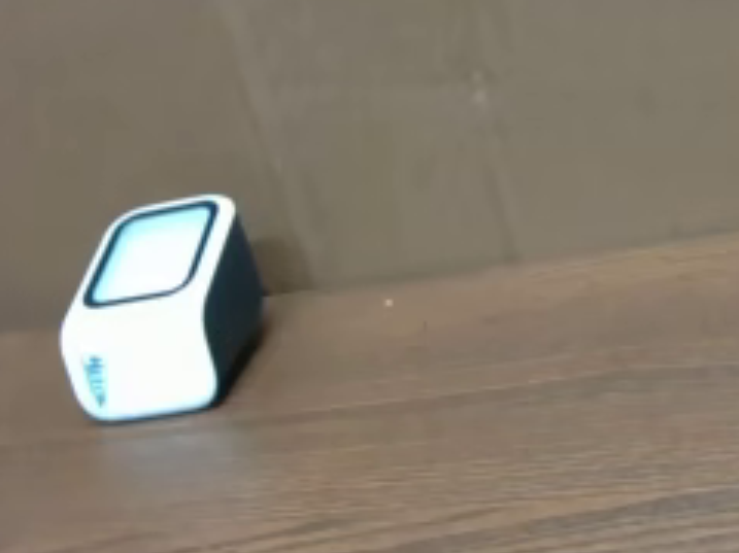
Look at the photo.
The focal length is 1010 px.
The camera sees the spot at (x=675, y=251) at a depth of 59 cm.
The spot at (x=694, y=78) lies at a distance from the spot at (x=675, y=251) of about 10 cm.
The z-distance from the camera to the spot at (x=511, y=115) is 61 cm.
